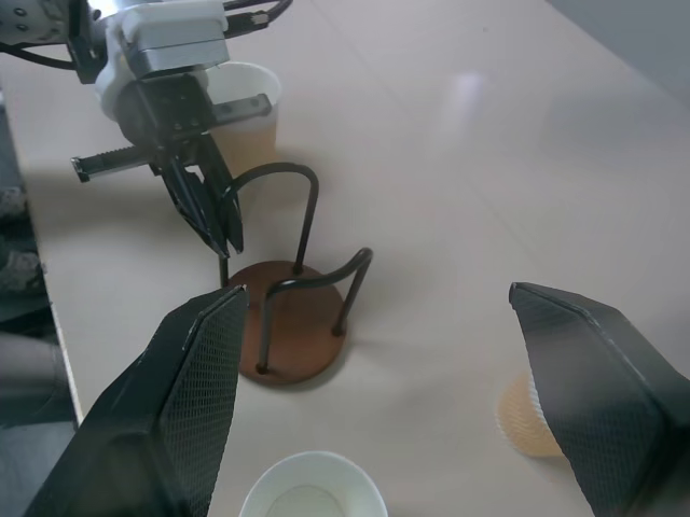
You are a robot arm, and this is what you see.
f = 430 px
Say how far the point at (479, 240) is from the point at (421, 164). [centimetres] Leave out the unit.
10.1
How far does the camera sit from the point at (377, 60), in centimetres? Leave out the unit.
52.1
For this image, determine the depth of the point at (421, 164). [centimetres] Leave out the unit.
43.4
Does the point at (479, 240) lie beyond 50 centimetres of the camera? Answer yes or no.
no
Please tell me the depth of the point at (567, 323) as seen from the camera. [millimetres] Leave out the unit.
78
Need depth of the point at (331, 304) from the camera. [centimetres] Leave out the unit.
33.5
